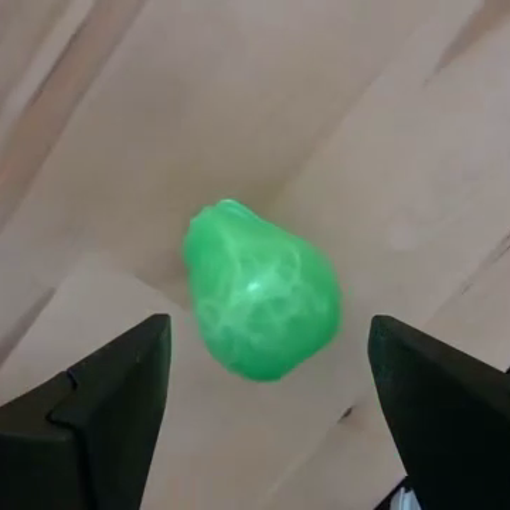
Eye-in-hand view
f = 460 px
width of the green pear-shaped fruit, in cm? Tell me briefly.
Best guess: 4.0cm.
How big is the green pear-shaped fruit along its longest side, in cm? Tell me briefly.
Best guess, 5.9cm.
Depth reading at the green pear-shaped fruit, in cm? Tell me briefly.
Looks like 12.6cm.
